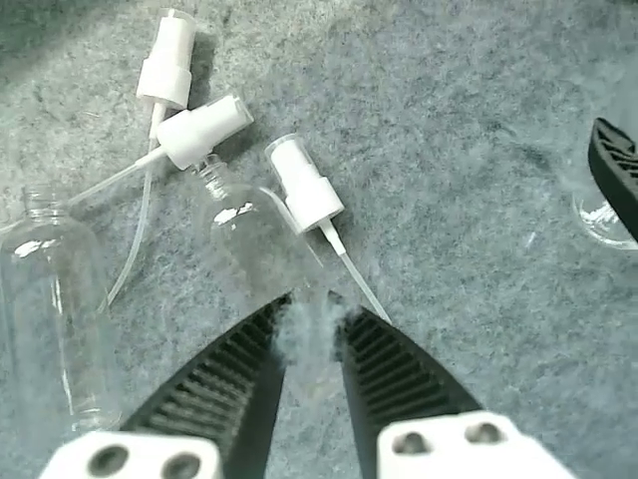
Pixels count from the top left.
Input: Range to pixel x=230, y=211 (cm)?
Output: Close to 22.5 cm.
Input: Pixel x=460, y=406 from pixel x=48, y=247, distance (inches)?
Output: They're about 8.7 in apart.
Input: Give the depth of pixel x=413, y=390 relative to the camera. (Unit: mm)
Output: I'd estimate 94 mm.
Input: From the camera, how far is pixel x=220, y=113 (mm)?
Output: 210 mm from the camera.
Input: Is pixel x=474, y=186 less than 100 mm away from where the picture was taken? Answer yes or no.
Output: no
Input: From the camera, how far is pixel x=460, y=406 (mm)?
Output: About 88 mm from the camera.
